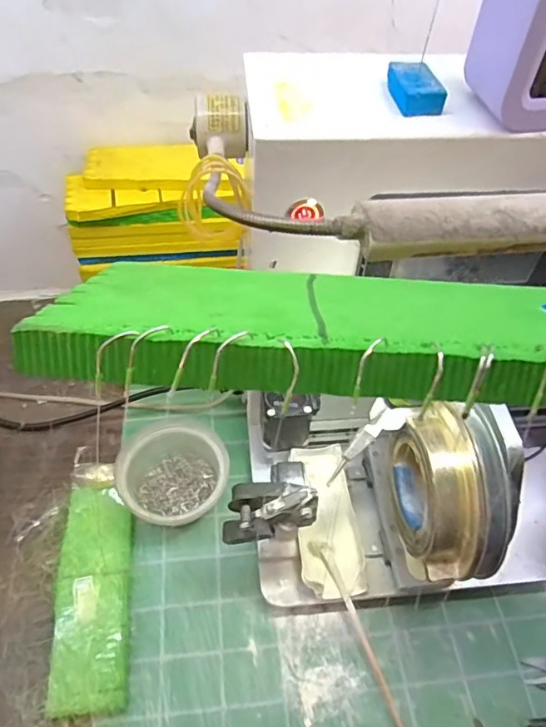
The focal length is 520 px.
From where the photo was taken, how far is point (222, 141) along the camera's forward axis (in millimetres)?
310

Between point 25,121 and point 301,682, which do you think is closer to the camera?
point 301,682

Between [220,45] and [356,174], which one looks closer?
[356,174]

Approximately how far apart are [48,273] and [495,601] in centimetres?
59.7

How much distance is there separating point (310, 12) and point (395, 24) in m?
0.079

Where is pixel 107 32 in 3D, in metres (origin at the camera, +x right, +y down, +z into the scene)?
(-0.145, -0.291, 0.461)

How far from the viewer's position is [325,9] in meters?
0.476

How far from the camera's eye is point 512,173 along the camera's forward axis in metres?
0.287

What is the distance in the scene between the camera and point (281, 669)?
1.366 feet

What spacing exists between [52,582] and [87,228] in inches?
12.71

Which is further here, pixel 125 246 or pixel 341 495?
pixel 125 246

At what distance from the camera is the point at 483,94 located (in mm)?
282

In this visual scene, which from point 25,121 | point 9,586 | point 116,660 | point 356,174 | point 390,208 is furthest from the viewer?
point 25,121

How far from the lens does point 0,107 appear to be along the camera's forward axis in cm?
49.7

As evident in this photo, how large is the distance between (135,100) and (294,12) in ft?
0.551

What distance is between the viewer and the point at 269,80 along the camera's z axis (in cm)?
30.2

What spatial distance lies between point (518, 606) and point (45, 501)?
1.433ft

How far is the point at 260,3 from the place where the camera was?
0.466m

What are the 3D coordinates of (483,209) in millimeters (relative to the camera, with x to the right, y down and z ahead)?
(85, -63, 213)

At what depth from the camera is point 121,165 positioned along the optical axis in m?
0.513

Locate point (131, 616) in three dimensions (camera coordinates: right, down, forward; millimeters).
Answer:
(-118, 211, 438)

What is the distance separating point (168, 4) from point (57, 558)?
0.491 meters

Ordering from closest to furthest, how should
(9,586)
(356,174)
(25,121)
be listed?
(356,174) → (9,586) → (25,121)
